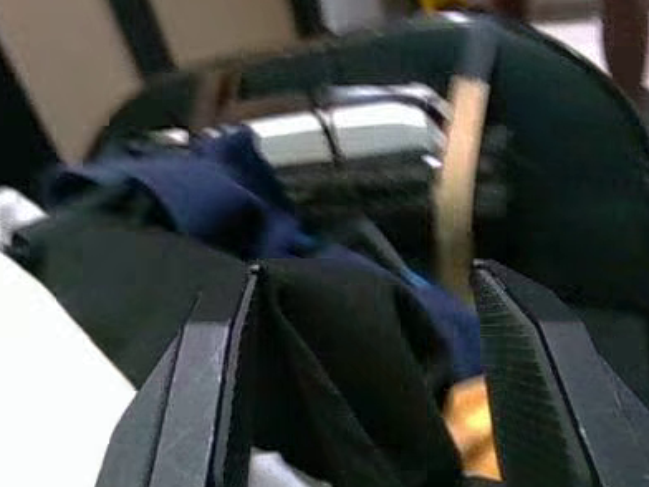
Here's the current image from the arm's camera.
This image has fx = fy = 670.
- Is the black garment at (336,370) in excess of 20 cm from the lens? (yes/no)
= No.
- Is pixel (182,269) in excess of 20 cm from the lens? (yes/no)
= No.
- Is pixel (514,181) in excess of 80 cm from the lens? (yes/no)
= No.
